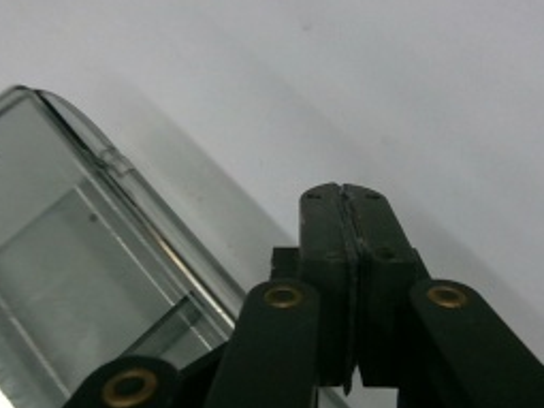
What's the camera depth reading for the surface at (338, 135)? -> Around 15.6 cm
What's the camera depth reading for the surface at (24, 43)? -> Around 17.9 cm
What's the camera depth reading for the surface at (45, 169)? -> Around 16.1 cm
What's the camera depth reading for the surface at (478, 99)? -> Around 15.5 cm
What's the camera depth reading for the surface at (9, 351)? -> Around 14.3 cm
